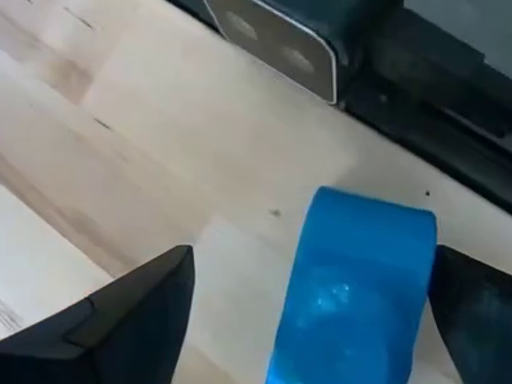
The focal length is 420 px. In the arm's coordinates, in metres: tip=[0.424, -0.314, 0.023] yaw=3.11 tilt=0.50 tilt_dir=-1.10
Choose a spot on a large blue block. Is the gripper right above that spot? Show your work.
Large blue block: pixel (352, 305)
Where the gripper would land: (315, 266)
Error right in the picture ≈ 0.011 m
Error up in the picture ≈ -0.007 m
Picture right, in the arm's axes = (cos(yaw), sin(yaw)) = (cos(3.11), sin(3.11)) = (-1.000, 0.032)
Picture up, in the arm's axes = (-sin(yaw), cos(yaw)) = (-0.032, -1.000)
Move = error right × picture right + error up × picture up = 0.011 × (-1.000, 0.032) + (-0.007) × (-0.032, -1.000) = (-0.011, 0.007) m
Target = tip + move = (0.424, -0.314) + (-0.011, 0.007) = (0.413, -0.307) m
Length of the move = √((-0.011)² + 0.007²) = 0.013 m
Lined up (within 0.02 m)? 0.013 < 0.02, so yes
